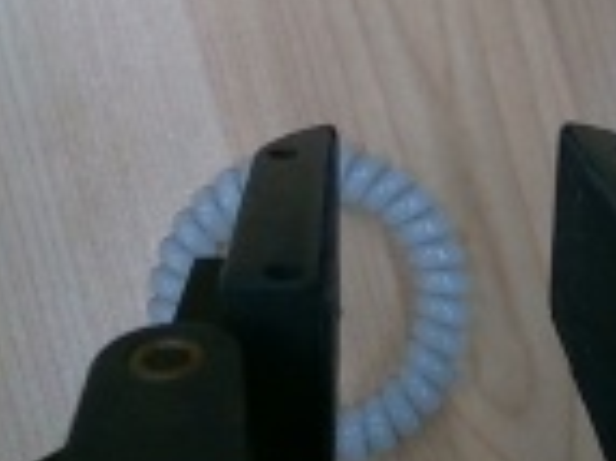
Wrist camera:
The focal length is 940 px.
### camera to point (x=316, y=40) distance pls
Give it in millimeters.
Estimated at 161 millimeters.

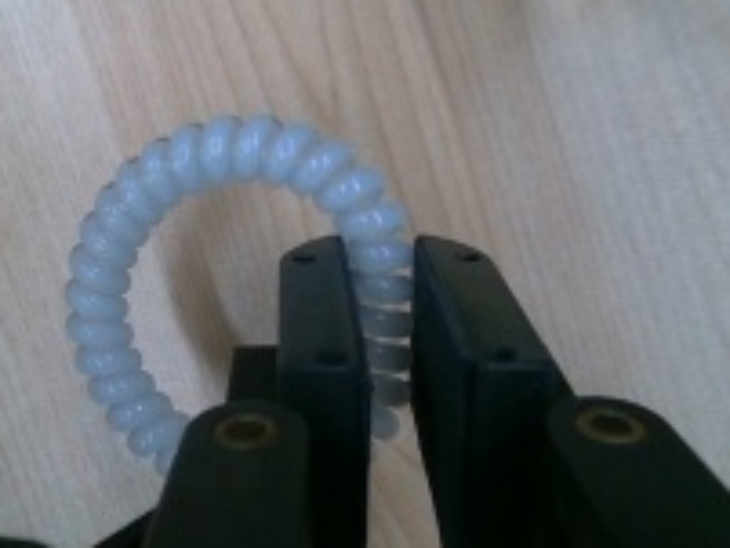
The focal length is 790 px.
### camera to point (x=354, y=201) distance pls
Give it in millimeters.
Estimated at 87 millimeters.

